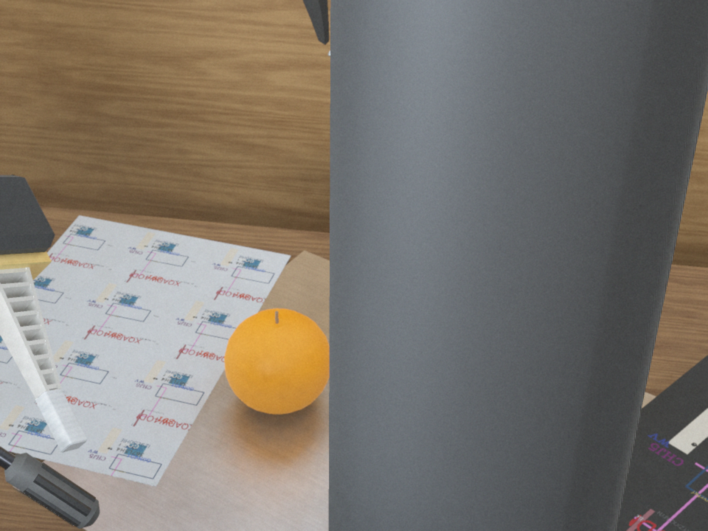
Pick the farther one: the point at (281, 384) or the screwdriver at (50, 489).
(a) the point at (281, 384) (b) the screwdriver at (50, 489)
(a)
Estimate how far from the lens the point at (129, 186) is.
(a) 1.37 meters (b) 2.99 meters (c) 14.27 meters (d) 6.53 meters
(a)
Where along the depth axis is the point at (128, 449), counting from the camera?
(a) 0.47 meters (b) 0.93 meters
(b)
